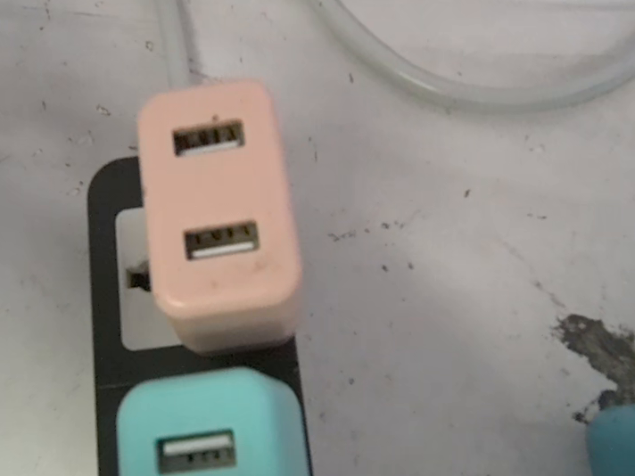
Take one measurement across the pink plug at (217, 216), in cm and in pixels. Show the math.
Physical size: about 2.5 cm
Opposite edges: (145, 228), (292, 205)
Size in the image = sqrt((292 - 145)^2 + (228 - 205)^2) = 149 px
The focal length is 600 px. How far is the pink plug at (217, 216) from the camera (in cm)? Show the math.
Depth = focal length * physical size / size in the image = 600 * 2.5 / 149 = 10.1 cm
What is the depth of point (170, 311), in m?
0.101
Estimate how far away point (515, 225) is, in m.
0.179
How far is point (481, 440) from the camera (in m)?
0.164
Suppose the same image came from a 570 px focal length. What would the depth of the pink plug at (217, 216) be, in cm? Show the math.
Depth = focal length * physical size / size in the image = 570 * 2.5 / 149 = 9.6 cm
